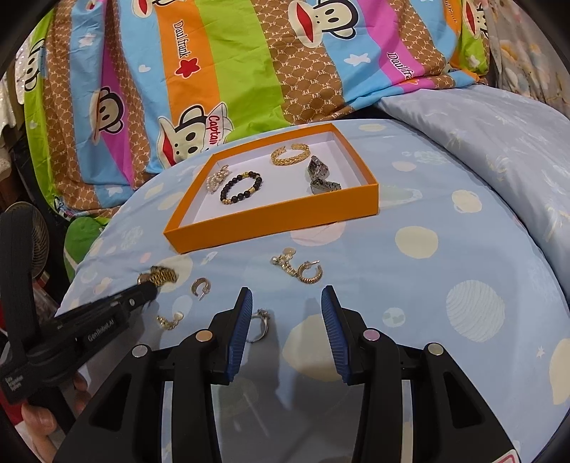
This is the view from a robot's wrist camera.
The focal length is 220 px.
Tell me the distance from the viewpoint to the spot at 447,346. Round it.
The image puts the spot at 447,346 at a depth of 9 centimeters.
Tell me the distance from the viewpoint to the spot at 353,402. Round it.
The image puts the spot at 353,402 at a depth of 9 centimeters.
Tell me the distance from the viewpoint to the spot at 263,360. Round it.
The image puts the spot at 263,360 at a depth of 12 centimeters.
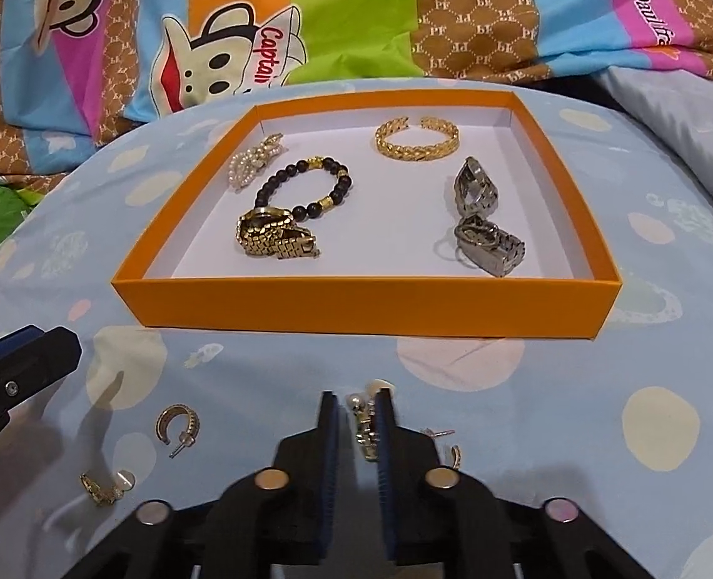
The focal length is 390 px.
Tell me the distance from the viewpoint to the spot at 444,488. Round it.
The image puts the spot at 444,488 at a depth of 7 centimeters.
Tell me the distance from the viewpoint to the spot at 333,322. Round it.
The image puts the spot at 333,322 at a depth of 15 centimeters.
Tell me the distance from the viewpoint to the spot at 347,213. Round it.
The image puts the spot at 347,213 at a depth of 21 centimeters.
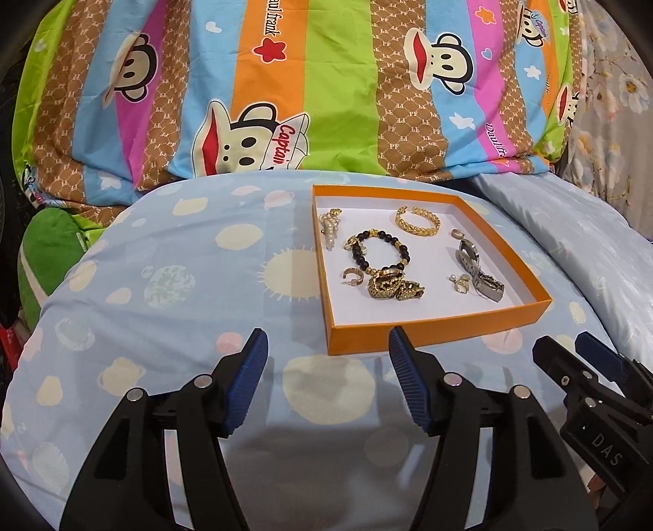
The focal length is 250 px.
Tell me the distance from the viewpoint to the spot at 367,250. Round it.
The image puts the spot at 367,250 at a depth of 25 centimeters.
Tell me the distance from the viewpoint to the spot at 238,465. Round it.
The image puts the spot at 238,465 at a depth of 10 centimeters.
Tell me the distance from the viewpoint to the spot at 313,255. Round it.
The image puts the spot at 313,255 at a depth of 24 centimeters.
